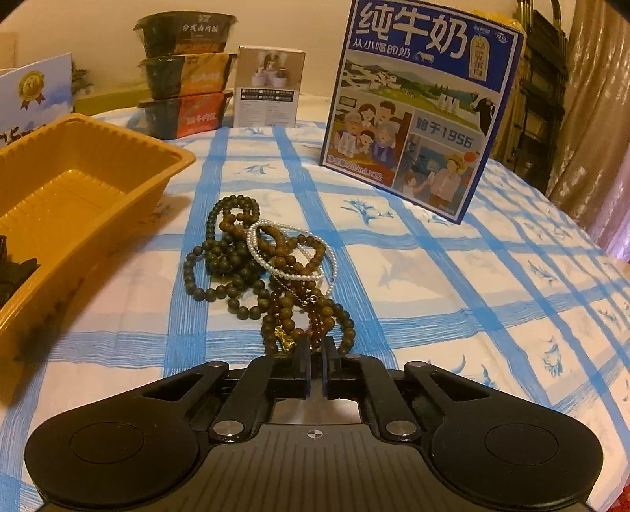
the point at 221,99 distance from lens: 52.0cm.
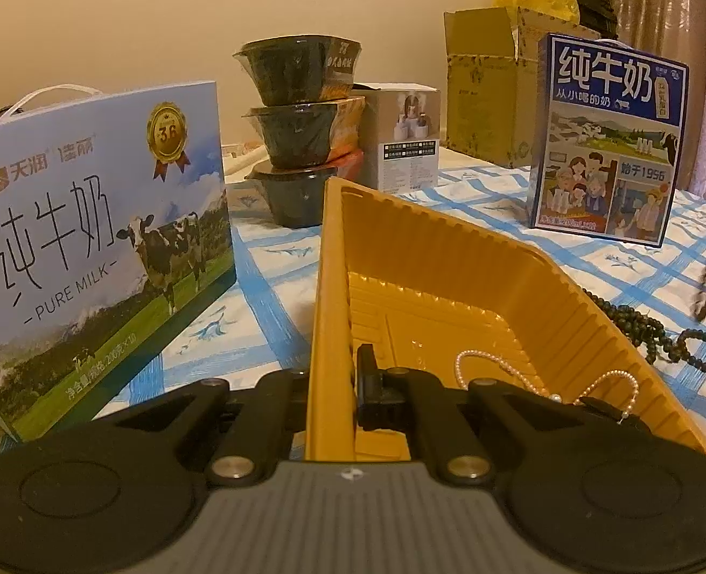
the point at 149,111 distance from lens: 24.6cm.
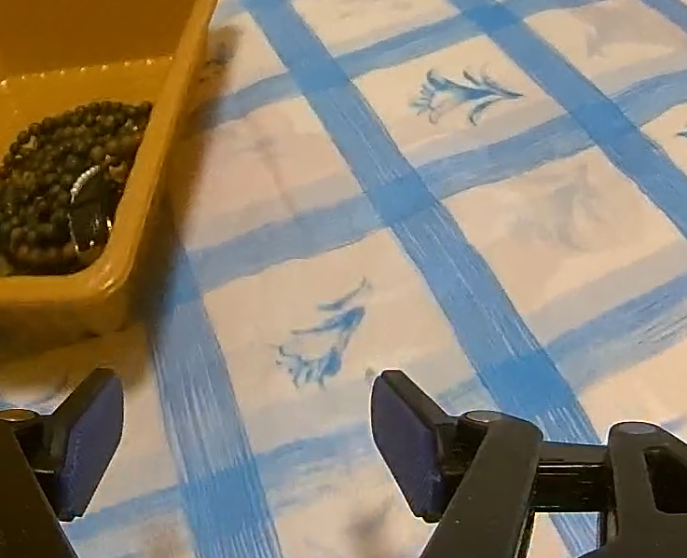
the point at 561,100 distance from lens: 35.3cm.
